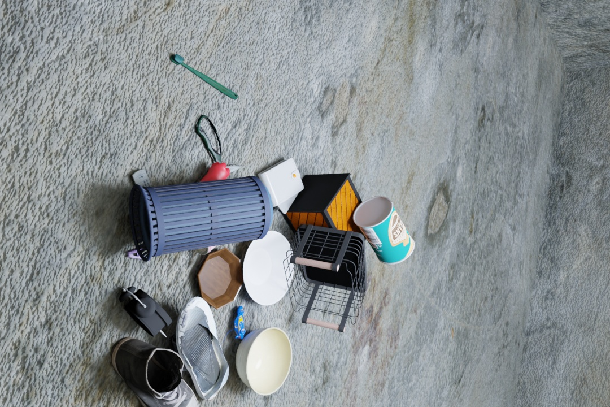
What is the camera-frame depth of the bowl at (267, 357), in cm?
119.1
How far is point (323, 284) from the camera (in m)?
1.17
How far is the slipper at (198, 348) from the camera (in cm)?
107.3
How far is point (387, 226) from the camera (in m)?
1.23
